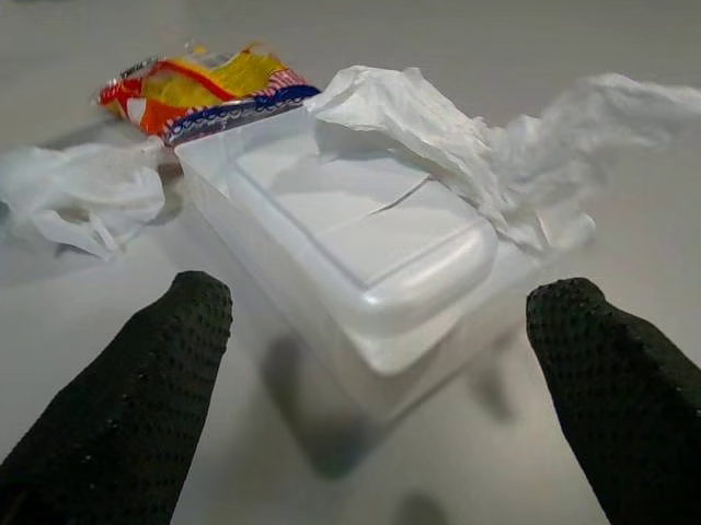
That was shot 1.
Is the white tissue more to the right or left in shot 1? Left.
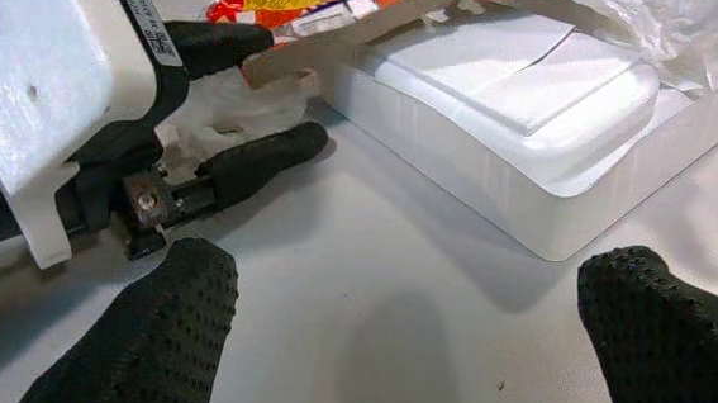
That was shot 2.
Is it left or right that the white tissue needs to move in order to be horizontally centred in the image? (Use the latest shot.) Left.
